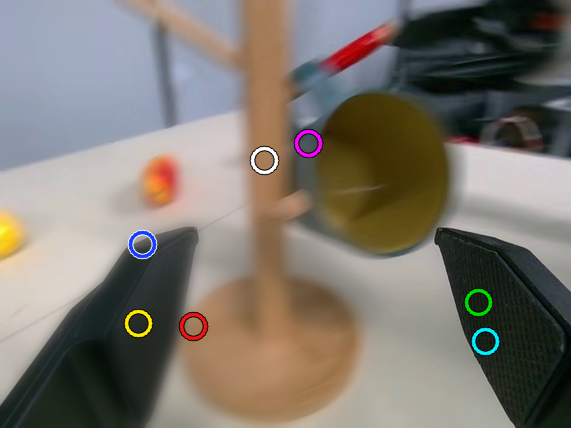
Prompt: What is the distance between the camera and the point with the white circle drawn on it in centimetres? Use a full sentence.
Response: In this image, the depth of the point with the white circle drawn on it is roughly 18.4 centimeters.

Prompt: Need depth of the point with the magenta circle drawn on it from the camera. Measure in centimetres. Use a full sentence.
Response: From the viewpoint of this photo, the point with the magenta circle drawn on it is 17.6 centimeters away.

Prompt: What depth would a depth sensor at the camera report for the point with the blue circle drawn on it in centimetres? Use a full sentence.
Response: Relative to the camera, the point with the blue circle drawn on it sits at a depth of 7.9 centimeters.

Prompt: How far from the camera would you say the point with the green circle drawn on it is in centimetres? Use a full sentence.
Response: The camera is separated from the point with the green circle drawn on it by 8.0 centimeters.

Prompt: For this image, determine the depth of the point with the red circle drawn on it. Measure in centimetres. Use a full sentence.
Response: From the viewpoint of this photo, the point with the red circle drawn on it is 25.0 centimeters away.

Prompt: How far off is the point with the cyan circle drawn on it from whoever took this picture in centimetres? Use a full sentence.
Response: In this image, the depth of the point with the cyan circle drawn on it is roughly 7.8 centimeters.

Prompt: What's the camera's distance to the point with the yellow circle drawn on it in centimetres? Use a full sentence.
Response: Looking through the camera, the point with the yellow circle drawn on it is about 6.5 centimeters away.

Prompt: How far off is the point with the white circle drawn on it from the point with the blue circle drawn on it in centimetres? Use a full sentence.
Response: A straight line from the point with the blue circle drawn on it to the point with the white circle drawn on it would be 11.2 centimeters long.

